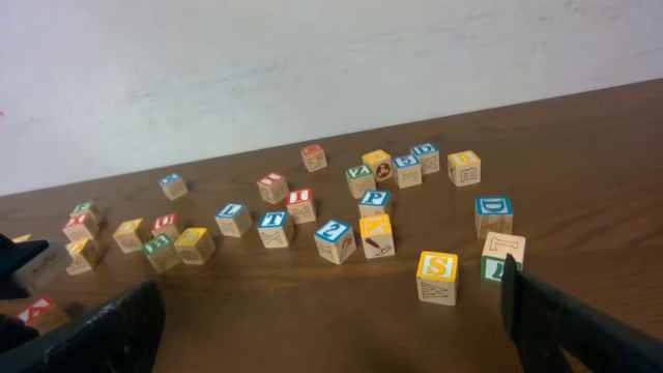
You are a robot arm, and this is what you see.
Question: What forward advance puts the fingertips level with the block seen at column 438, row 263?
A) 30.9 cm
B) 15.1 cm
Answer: B

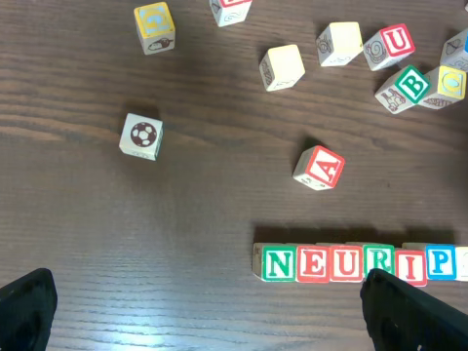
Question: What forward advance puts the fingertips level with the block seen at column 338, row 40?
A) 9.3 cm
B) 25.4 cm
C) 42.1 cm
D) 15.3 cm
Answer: B

